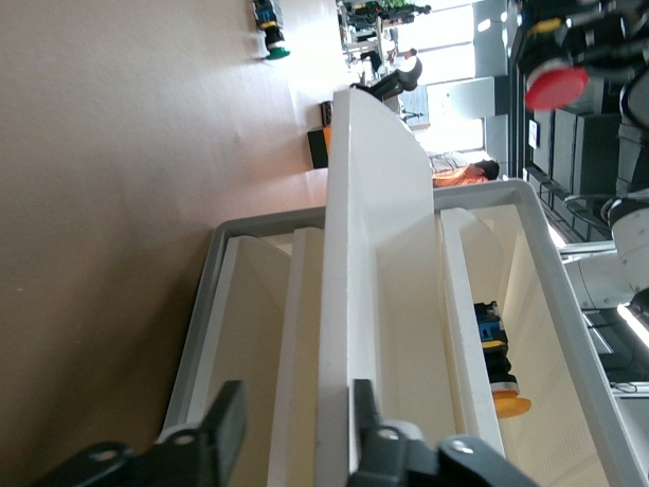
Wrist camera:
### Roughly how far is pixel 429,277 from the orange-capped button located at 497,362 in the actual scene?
Straight line: 3.8in.

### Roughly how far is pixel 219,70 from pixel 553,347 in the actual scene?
Straight line: 16.1in.

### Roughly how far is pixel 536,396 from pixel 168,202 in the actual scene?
Straight line: 13.2in.

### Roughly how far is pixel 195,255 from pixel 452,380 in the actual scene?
Straight line: 9.2in.

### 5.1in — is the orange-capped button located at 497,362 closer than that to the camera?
No.

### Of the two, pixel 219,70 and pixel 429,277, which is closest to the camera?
pixel 429,277

